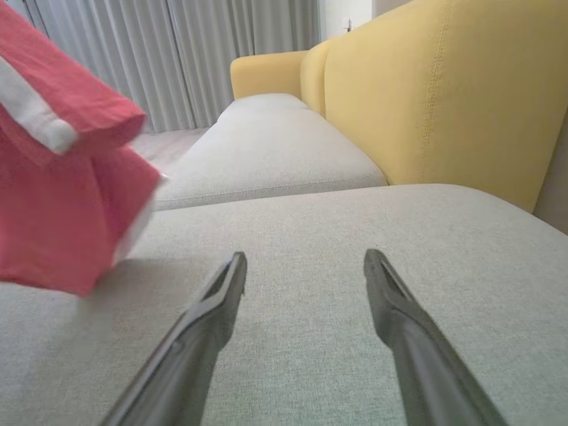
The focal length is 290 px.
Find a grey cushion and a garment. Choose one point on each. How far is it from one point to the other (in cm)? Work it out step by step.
Grey cushion: at (562, 332), depth ~ 20.4 cm
Garment: at (31, 126), depth ~ 15.5 cm
Gap in the image plane ~ 36.2 cm
Depth gap = 20.4 - 15.5 = 4.9 cm
Distance = sqrt(gap in the image plane**2 + depth gap**2) = sqrt(36.2**2 + 4.9**2) = 36.5 cm
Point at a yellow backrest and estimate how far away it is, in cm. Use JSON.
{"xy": [449, 76], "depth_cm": 49.7}
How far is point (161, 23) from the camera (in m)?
3.01
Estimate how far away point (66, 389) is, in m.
0.19
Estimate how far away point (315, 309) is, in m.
0.24
